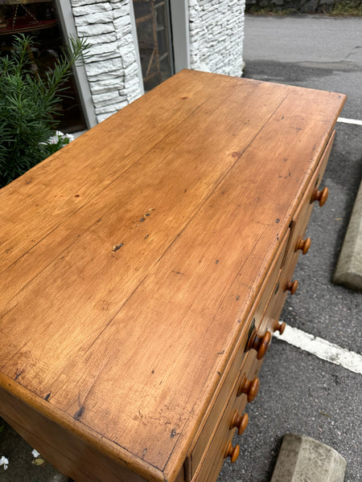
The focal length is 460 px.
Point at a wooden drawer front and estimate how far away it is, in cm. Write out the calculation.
Location: (237, 362)
Opposite edges: (191, 475), (288, 230)
Span in the image = √((288 - 191)² + (475 - 230)²) = 264 px
True span ≈ 38.4 cm
Depth = focal length · true span / span in the image = 460 · 38.4 / 264 = 66.9 cm
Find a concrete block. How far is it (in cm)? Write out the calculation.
Location: (307, 461)
Opposite edges: (277, 457), (345, 467)
Span in the image = √((345 - 277)² + (467 - 457)²) = 69 px
True span ≈ 15.2 cm
Depth = focal length · true span / span in the image = 460 · 15.2 / 69 = 101.3 cm
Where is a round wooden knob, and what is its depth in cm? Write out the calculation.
Location: (260, 344)
Opposite edges: (257, 358), (265, 332)
Span in the image = √((265 - 257)² + (358 - 332)²) = 27 px
True span ≈ 4.4 cm
Depth = focal length · true span / span in the image = 460 · 4.4 / 27 = 75.0 cm
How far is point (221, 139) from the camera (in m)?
0.920
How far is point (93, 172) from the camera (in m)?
0.839
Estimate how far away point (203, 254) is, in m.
0.674
